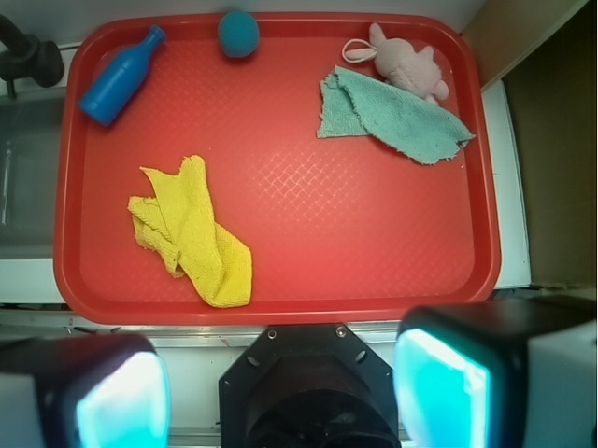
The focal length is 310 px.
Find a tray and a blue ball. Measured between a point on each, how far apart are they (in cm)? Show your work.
Tray: pixel (280, 313), depth ≈ 28.1 cm
Blue ball: pixel (238, 33), depth ≈ 29.6 cm
Gap in the image plane ≈ 27.4 cm
Depth gap = 29.6 - 28.1 = 1.5 cm
Straight-line distance = √(gap in the image plane² + depth gap²) = √(27.4² + 1.5²) = 27.4 cm
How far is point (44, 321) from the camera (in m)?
0.295
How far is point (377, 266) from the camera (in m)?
0.303
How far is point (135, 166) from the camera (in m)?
0.306
